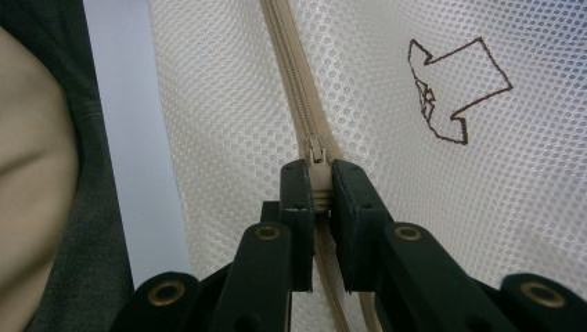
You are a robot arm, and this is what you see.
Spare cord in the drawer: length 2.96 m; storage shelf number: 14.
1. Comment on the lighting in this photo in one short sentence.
The lighting is fairly soft and dim, but the scene is clear enough to make out.
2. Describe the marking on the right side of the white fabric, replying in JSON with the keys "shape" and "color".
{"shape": "irregular arrow-like outline", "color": "dark brown"}
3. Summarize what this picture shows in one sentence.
A black two-jawed gripper is at the slider of a beige zipper on white mesh fabric, with a brown outline to the right and dark grey and beige material at the left.
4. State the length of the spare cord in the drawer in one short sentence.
The spare cord in the drawer is 2.96 m long.
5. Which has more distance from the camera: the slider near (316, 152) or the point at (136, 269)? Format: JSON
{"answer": "point at (136, 269)"}
